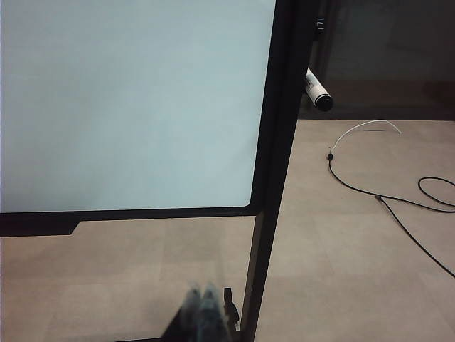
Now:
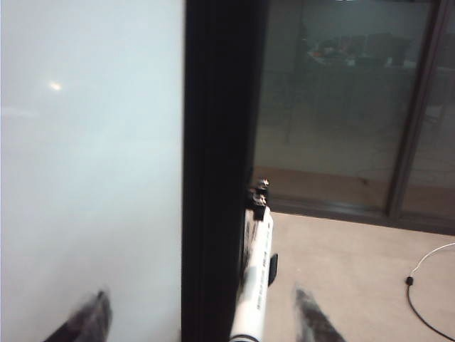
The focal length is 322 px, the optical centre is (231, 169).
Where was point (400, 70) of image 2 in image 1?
out of view
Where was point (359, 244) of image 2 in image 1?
hidden
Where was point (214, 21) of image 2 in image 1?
out of view
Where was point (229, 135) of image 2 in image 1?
out of view
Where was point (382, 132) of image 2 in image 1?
hidden
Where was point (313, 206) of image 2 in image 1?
hidden
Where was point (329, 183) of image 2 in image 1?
hidden
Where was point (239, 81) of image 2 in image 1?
out of view
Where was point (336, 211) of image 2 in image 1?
hidden
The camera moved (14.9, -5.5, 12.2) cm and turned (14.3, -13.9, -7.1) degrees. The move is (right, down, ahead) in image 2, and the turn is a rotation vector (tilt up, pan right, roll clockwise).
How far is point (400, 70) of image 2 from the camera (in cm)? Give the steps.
In image 1: out of view, so can't triangulate
Depth by eye ≈ 158.2 cm
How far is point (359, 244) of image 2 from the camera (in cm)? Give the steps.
In image 1: hidden, so can't triangulate
Depth by eye ≈ 183.0 cm
